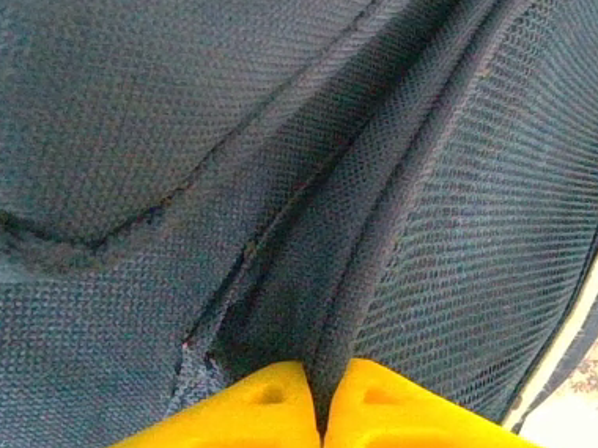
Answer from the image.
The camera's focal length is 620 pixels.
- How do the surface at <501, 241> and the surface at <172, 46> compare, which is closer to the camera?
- The surface at <172, 46>, it seems.
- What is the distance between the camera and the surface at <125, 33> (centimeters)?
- Maybe 7.3 cm.
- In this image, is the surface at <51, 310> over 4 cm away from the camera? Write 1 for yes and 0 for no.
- 1
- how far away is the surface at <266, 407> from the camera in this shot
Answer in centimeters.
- I'd estimate 7.9 cm.
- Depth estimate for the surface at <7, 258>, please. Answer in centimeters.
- Roughly 7.0 cm from the viewpoint.
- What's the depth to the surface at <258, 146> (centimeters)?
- Approximately 9.4 cm.
